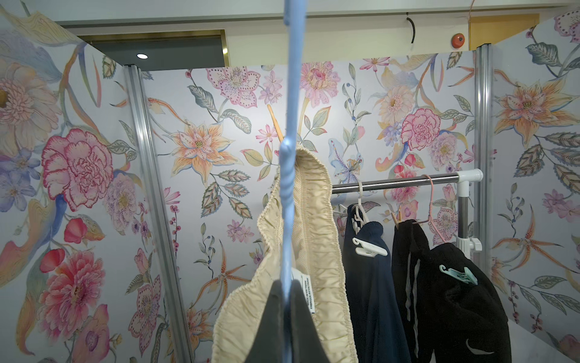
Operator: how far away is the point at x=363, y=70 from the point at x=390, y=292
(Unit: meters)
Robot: 0.669 m
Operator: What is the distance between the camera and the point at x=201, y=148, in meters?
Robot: 0.664 m
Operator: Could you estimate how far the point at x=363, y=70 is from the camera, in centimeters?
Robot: 73.2 cm
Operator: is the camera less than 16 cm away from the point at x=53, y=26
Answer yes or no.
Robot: no
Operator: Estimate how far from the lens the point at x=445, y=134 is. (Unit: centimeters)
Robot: 80.1 cm
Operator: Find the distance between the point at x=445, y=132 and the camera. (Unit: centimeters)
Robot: 80.1 cm
